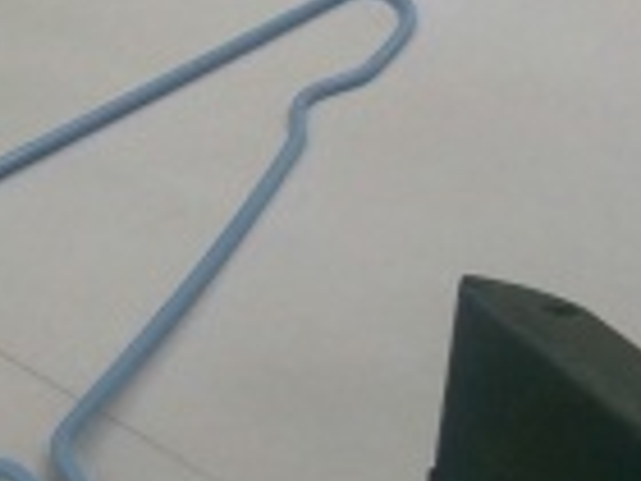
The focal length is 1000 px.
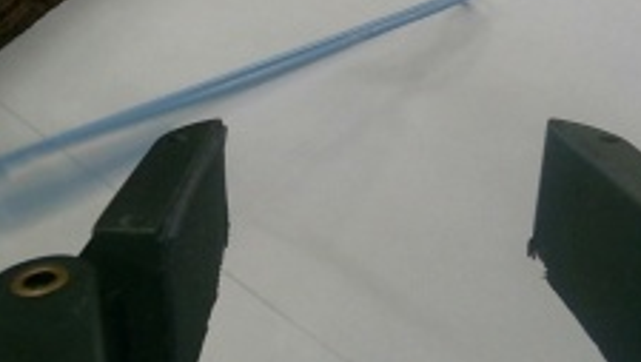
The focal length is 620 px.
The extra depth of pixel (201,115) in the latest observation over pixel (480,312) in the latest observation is 81 mm.
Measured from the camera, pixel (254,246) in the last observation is 251 mm away.
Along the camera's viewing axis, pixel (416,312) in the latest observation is 223 mm out.
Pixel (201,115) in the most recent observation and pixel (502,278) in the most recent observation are 159 mm apart.
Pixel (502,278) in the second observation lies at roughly 223 mm from the camera.
